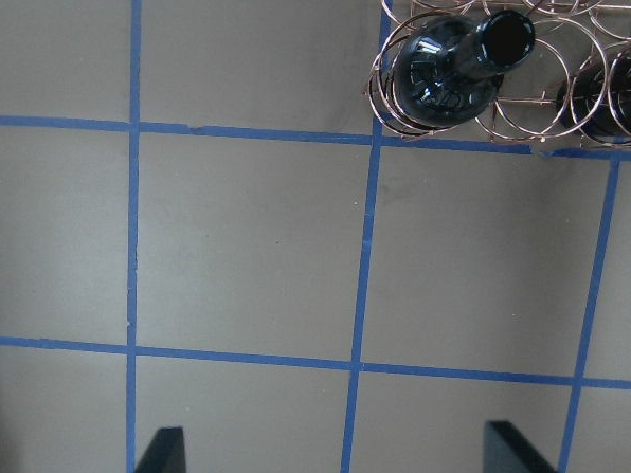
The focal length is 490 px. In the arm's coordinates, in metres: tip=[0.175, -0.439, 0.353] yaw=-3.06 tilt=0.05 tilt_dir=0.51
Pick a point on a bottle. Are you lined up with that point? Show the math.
Bottle: at (451, 64)
Spot straight below the gripper: (323, 270)
Gap right in the image ≈ 0.074 m
Gap up in the image ≈ 0.152 m
Image right, in the arm's axes = (cos(yaw), sin(yaw)) = (cos(-3.06), sin(-3.06)) = (-0.997, -0.082)
Image up, in the arm's axes = (-sin(yaw), cos(yaw)) = (0.082, -0.997)
Move = gap right * image right + gap up * image up = 0.074 * (-0.997, -0.082) + 0.152 * (0.082, -0.997) = (-0.061, -0.158) m
Goal = tip + move = (0.175, -0.439) + (-0.061, -0.158) = (0.114, -0.597) m
Distance to move = sqrt((-0.061)^2 + (-0.158)^2) = 0.169 m
Lined up (within 0.02 m)? 0.169 >= 0.02, so no
